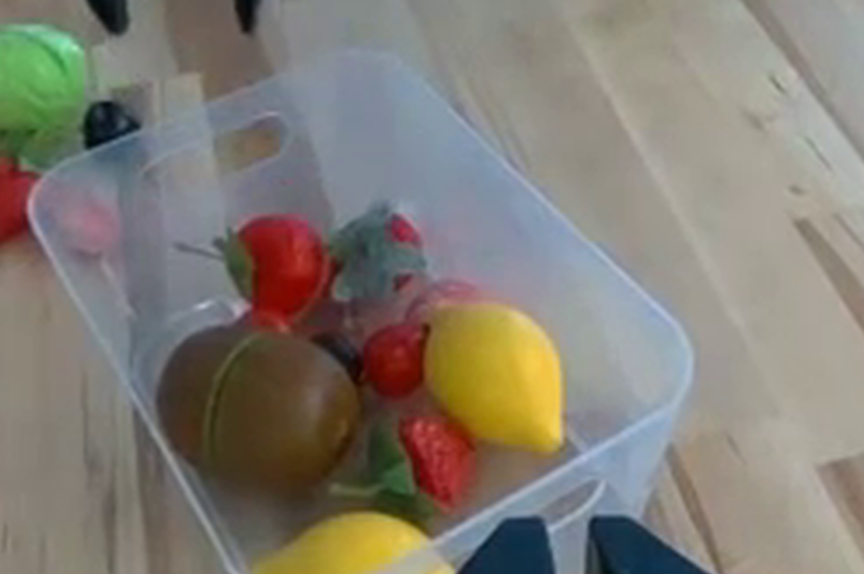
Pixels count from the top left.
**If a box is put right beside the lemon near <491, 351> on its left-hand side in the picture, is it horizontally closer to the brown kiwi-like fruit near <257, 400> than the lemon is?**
yes

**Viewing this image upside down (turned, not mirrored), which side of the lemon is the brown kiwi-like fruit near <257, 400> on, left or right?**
right

